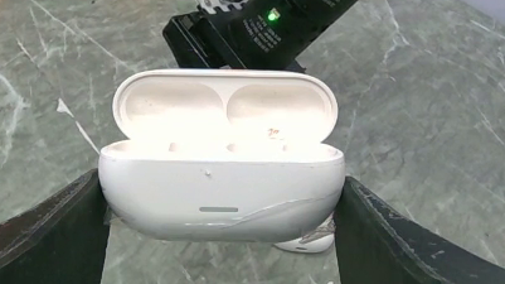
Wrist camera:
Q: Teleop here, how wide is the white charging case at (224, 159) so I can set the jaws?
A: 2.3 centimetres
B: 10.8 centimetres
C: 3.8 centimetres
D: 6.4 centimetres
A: D: 6.4 centimetres
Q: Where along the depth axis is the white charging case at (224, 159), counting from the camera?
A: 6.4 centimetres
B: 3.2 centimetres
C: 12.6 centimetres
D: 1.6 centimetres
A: C: 12.6 centimetres
